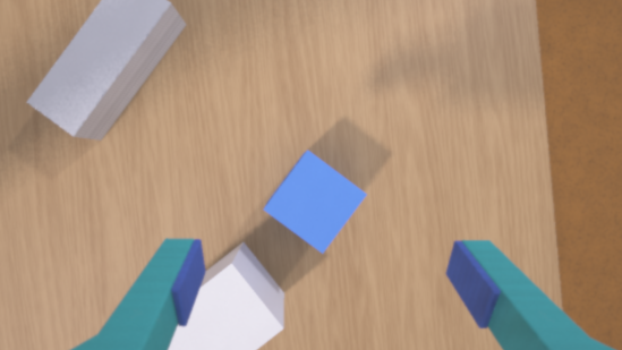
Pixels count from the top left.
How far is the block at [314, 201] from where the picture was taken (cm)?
Somewhere near 19.1 centimeters.
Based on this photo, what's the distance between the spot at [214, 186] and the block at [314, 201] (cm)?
The distance is about 8.3 centimeters.
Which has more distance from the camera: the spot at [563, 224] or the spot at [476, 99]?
the spot at [563, 224]
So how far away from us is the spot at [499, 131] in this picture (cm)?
24.6 centimeters from the camera.
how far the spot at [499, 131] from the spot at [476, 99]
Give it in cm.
~3.0 centimeters
